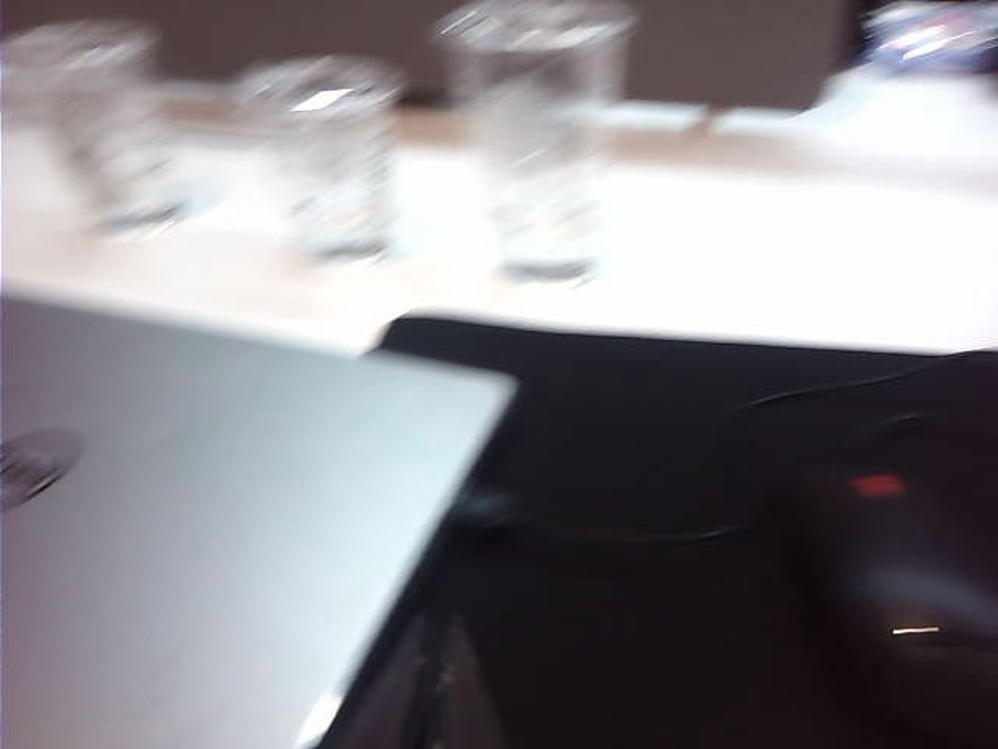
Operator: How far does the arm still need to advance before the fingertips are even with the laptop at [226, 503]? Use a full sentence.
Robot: The axial distance from the jaws to the laptop at [226, 503] is 12.7 cm.
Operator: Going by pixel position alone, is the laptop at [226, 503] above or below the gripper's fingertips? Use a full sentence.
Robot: In the image, the laptop at [226, 503] is above the gripper's fingertips.
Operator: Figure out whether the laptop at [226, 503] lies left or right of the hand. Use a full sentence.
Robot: To center on the laptop at [226, 503], the arm must translate left.
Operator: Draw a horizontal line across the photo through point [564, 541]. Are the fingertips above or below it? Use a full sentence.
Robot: In the photo, the fingertips are below point [564, 541].
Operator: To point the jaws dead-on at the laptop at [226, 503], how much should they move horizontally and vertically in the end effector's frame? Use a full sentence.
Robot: Aligning the claw with the laptop at [226, 503] in the tool frame takes 9.4 cm left and 9.0 cm down.
